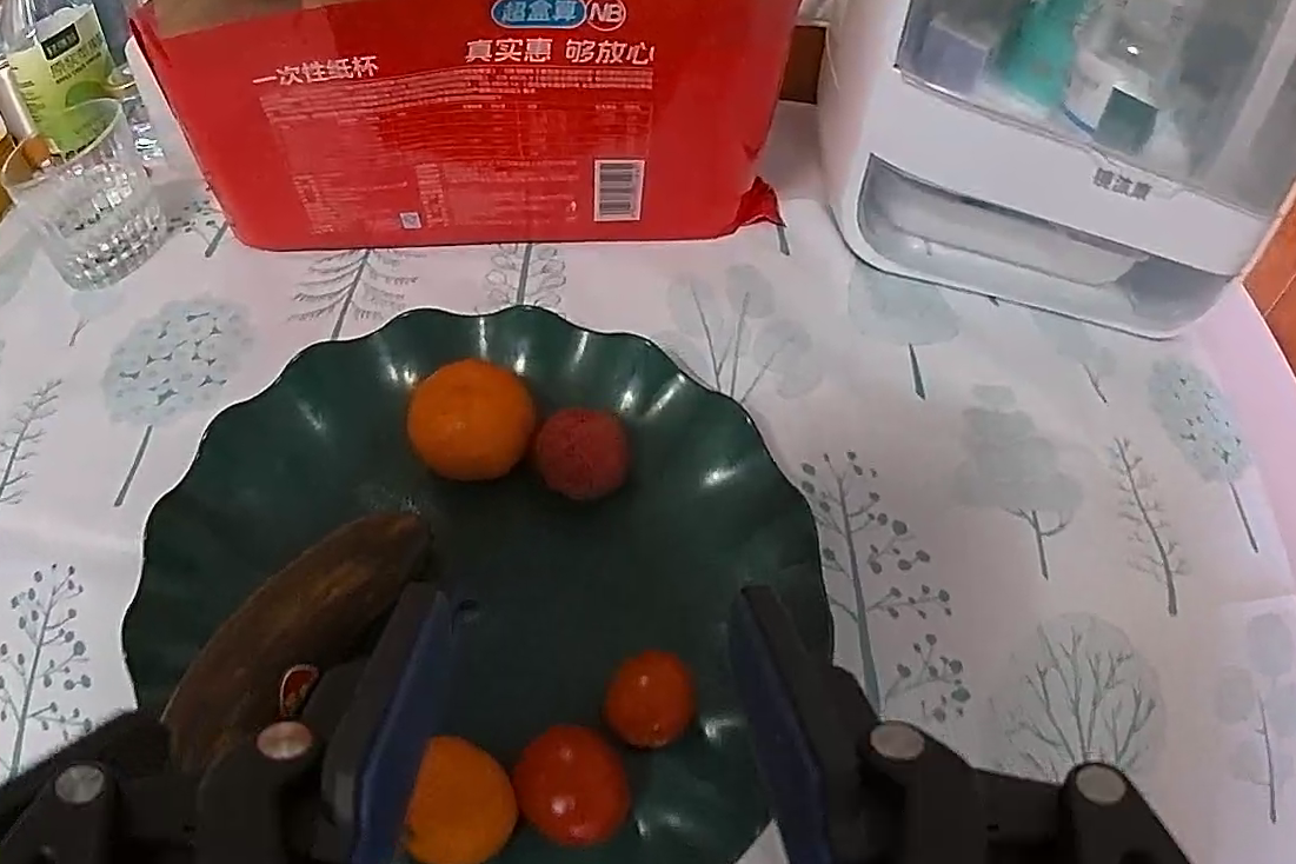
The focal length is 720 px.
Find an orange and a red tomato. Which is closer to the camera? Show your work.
Orange: pixel (470, 414), depth ≈ 24.9 cm
Red tomato: pixel (569, 776), depth ≈ 18.5 cm
Compare the depths: 18.5 < 24.9
Closer: red tomato
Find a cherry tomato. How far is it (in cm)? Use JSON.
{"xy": [653, 691], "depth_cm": 20.3}
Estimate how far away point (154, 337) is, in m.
0.323
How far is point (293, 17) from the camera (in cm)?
22.7
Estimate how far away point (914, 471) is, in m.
0.278
